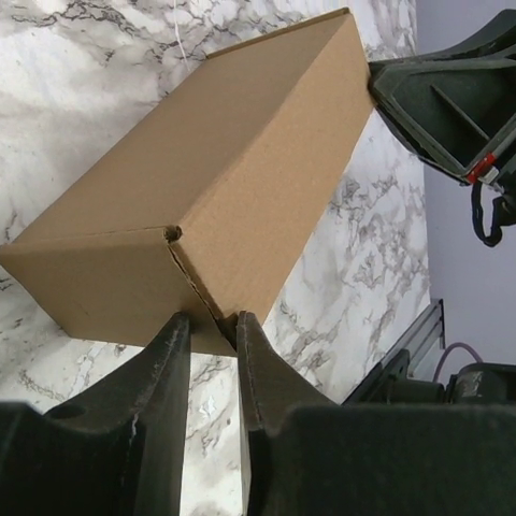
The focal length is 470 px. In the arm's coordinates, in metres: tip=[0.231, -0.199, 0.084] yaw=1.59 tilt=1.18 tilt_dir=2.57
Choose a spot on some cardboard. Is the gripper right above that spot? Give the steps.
Cardboard: pixel (174, 233)
Going straight down, the gripper lands at: (131, 315)
Gap right in the image ≈ -0.021 m (measured parallel to the ground, though from here the point appears right of the landing spot)
Gap up in the image ≈ 0.027 m
Image right, in the arm's axes = (cos(yaw), sin(yaw)) = (cos(1.59), sin(1.59)) = (-0.019, 1.000)
Image up, in the arm's axes = (-sin(yaw), cos(yaw)) = (-1.000, -0.019)
Move = gap right × image right + gap up × image up = -0.021 × (-0.019, 1.000) + 0.027 × (-1.000, -0.019) = (-0.027, -0.022) m
Goal = tip + move = (0.231, -0.199) + (-0.027, -0.022) = (0.204, -0.221) m
Distance to move = √((-0.027)² + (-0.022)²) = 0.035 m
Lined up (within 0.02 m)? 0.035 ≥ 0.02, so no
